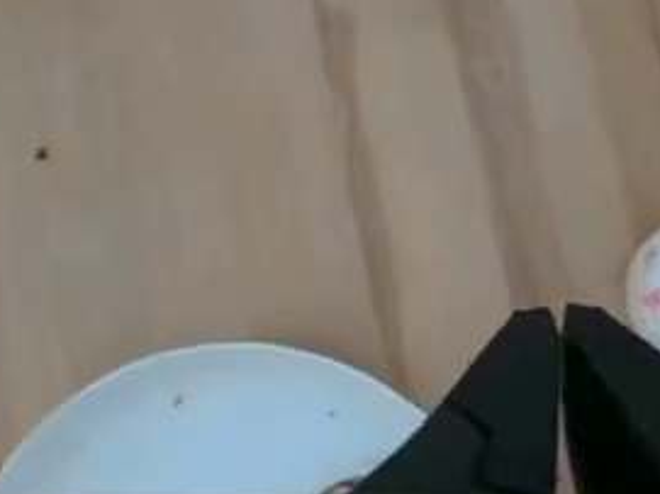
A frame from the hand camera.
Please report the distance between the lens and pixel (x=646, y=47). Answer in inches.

10.3

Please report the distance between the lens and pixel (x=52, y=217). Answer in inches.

12.5

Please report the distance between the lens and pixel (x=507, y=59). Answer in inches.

10.8

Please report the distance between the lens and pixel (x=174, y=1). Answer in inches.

12.3

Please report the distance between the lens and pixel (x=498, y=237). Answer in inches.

10.7

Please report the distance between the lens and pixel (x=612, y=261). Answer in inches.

10.3

